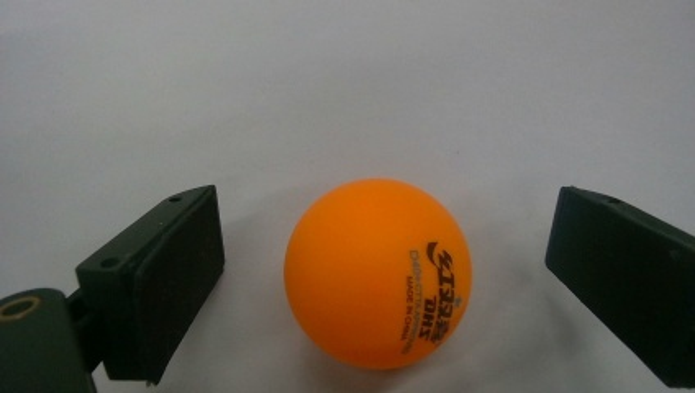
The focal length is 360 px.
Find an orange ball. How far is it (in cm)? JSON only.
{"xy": [377, 259], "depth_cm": 6.2}
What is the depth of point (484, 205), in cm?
11.1
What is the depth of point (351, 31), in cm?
14.3
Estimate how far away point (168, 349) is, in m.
0.066
